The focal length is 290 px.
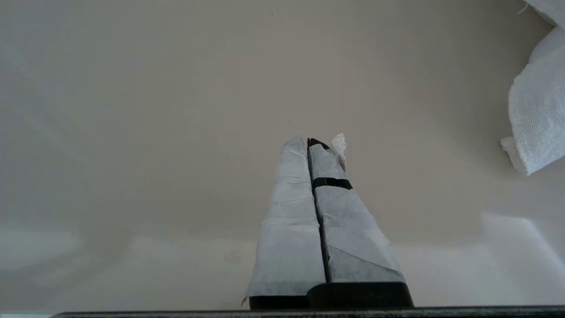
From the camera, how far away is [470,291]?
0.708 ft
